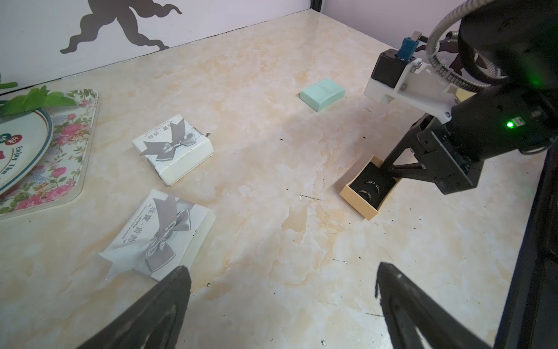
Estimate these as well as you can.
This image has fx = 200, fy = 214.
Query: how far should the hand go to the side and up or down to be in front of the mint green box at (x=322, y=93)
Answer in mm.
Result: 81 millimetres to the right, 35 millimetres up
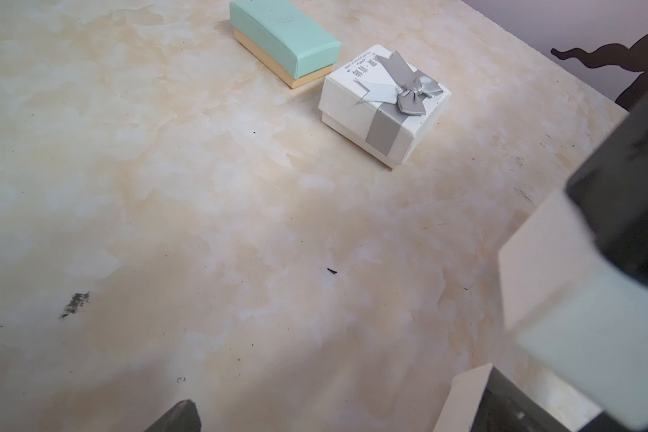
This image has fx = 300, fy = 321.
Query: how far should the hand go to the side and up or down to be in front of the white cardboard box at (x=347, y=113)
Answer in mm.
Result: 5 millimetres to the right, 69 millimetres up
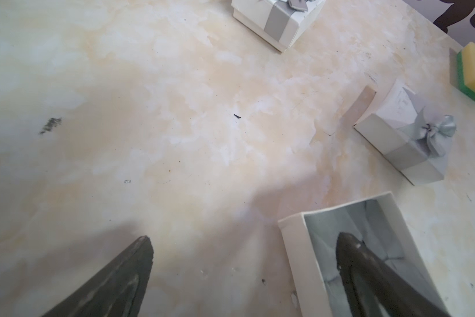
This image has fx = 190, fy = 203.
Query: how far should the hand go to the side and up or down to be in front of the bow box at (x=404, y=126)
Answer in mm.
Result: 144 millimetres to the right, 18 millimetres up
